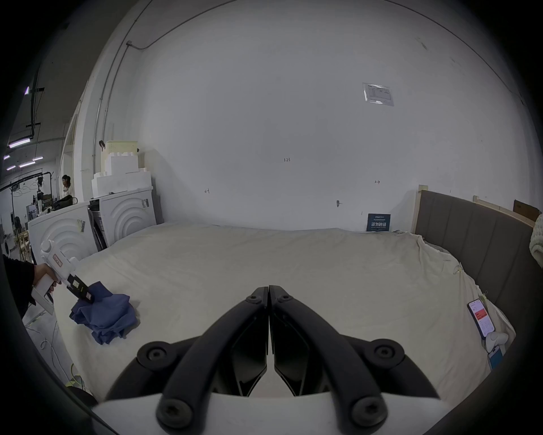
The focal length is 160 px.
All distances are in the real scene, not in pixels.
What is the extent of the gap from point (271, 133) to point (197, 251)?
0.856 m

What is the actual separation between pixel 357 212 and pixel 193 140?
1.363 metres

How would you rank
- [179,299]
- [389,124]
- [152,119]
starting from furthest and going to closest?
[152,119] → [389,124] → [179,299]

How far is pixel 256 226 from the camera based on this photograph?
1172 millimetres

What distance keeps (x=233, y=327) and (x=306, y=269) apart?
0.564 meters

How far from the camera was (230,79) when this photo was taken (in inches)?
36.33

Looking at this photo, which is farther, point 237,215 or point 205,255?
point 237,215

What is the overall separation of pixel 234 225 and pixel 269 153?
591mm

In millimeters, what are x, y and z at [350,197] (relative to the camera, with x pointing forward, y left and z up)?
(969, -513, 134)

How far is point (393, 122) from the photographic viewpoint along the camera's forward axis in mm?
756

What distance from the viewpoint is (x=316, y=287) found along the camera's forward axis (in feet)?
1.571

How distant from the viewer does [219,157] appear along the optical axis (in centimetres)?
111.0

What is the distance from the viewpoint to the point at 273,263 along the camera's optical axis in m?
0.638

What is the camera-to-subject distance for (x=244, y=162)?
3.531 feet

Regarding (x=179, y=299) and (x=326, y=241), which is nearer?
(x=179, y=299)

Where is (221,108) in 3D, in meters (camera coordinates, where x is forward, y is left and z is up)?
(1.007, 0.386, 0.831)

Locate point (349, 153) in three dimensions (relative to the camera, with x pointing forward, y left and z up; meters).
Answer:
(0.902, -0.494, 0.410)

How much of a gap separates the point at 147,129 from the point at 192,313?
185.0 cm

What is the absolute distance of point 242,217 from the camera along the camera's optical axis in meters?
1.183

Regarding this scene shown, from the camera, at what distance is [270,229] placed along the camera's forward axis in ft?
3.778

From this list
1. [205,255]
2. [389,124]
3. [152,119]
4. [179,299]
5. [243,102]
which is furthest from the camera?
[152,119]

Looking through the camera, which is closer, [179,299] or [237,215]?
[179,299]

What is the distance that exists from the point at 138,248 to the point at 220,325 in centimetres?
100.5
